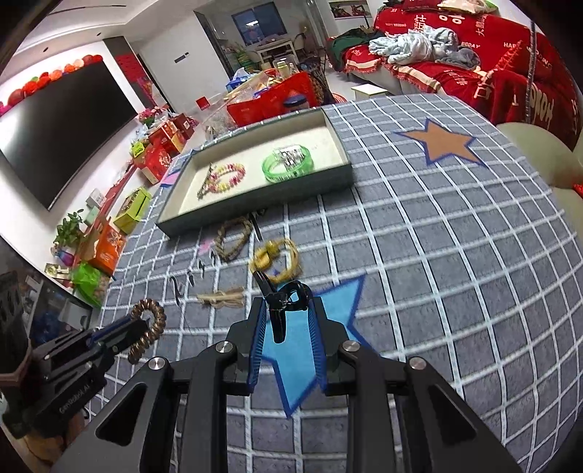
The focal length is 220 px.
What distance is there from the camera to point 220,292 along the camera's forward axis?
0.230 m

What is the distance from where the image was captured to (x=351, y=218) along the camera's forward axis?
22.9 centimetres

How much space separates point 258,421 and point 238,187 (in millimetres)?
301

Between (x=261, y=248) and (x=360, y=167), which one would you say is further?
(x=360, y=167)

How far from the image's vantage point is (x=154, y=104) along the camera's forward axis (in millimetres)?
2490

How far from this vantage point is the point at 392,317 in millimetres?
160

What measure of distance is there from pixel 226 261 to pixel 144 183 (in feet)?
7.470

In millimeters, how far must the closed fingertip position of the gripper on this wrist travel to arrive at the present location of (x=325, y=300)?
69

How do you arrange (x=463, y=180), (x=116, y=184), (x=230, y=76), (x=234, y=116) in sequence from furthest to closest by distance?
(x=230, y=76) → (x=116, y=184) → (x=234, y=116) → (x=463, y=180)

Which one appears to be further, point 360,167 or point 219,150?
point 219,150

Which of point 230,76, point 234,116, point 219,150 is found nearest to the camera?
point 219,150

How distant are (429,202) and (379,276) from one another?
10.9cm

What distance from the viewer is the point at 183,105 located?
363.5 cm

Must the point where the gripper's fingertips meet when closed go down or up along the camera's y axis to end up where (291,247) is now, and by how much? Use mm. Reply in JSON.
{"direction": "up", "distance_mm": 37}

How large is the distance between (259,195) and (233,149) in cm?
21.4

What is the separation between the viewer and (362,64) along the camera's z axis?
4.537 feet

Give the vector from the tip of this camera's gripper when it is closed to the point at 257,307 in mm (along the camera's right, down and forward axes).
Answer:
(-15, -7, -21)

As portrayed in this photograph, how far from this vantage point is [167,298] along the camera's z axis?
25.1 centimetres

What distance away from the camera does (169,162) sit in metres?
2.140

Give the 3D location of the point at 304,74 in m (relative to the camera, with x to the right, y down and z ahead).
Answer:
(0.071, -0.656, 0.652)

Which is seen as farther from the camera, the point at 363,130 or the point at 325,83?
the point at 325,83

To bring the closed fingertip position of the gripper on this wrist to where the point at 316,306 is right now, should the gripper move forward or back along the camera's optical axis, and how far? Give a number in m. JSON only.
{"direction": "back", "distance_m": 0.022}

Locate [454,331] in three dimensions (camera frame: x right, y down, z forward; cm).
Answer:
(13.4, 6.6, 13.2)

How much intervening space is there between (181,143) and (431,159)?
2.791 meters

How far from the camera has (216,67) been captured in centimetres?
323.4

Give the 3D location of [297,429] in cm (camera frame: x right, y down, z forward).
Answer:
(1.0, 13.9, 13.1)

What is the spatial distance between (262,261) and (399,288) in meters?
0.135
